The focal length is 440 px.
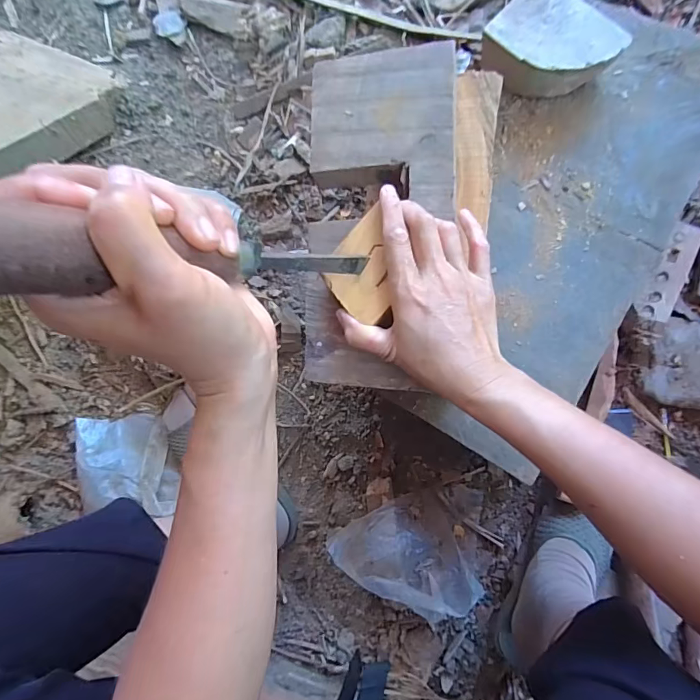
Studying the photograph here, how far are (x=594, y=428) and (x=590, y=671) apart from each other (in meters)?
0.137

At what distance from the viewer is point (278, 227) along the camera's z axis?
2.003ft

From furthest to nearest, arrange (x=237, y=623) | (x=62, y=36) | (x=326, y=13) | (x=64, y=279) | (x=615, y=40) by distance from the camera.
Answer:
1. (x=62, y=36)
2. (x=326, y=13)
3. (x=615, y=40)
4. (x=237, y=623)
5. (x=64, y=279)

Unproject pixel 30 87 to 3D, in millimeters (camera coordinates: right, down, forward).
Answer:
(-395, -330, 598)

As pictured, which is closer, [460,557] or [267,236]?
[460,557]

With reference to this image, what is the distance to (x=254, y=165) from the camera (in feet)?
2.025

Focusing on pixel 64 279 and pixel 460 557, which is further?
pixel 460 557

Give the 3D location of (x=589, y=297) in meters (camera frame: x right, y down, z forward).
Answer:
(0.230, -0.049, 0.396)

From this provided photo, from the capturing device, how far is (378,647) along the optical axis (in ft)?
1.722

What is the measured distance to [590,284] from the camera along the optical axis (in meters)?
0.397

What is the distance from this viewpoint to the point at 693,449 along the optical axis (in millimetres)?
468

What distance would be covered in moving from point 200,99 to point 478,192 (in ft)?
1.542

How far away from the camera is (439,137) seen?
0.364m

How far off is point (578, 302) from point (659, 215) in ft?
0.356

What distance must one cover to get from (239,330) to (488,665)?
1.798ft

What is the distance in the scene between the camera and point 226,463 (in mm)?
222

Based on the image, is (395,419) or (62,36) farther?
(62,36)

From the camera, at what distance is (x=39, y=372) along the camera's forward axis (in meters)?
0.645

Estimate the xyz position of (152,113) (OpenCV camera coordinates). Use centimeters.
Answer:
(-27.3, -33.4, 65.7)

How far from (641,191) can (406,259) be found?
0.261m

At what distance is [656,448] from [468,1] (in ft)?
1.981

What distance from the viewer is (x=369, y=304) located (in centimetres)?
33.9

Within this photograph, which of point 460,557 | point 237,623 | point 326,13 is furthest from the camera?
point 326,13
